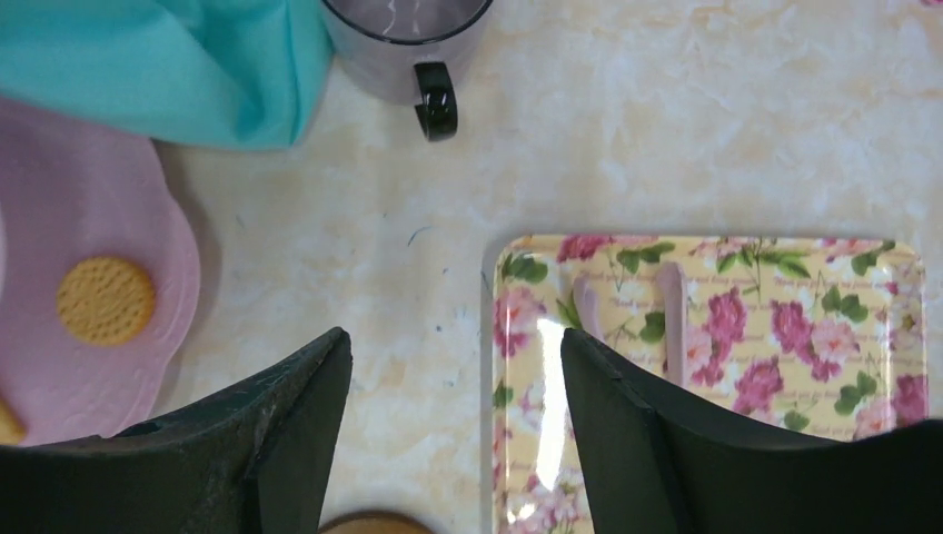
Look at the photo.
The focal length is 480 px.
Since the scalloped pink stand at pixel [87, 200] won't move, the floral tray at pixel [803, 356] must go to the left in the image to meet it.
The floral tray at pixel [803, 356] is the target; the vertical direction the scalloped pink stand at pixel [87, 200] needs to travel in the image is down.
